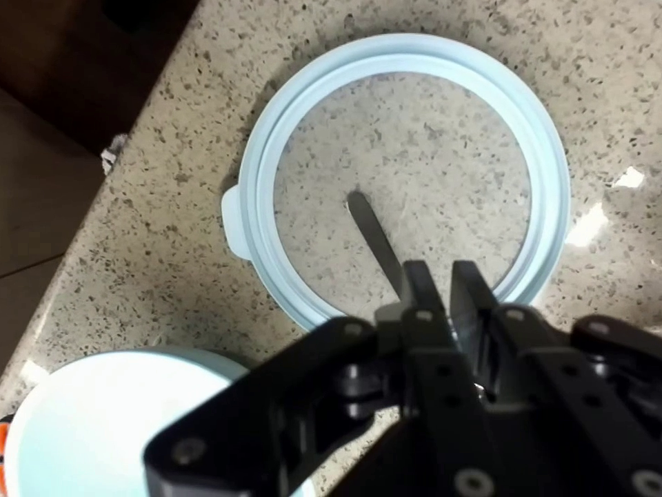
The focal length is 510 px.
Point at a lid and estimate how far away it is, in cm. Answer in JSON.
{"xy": [405, 121], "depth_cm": 29.1}
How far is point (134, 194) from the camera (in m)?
0.326
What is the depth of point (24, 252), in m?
0.728
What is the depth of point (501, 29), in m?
0.272
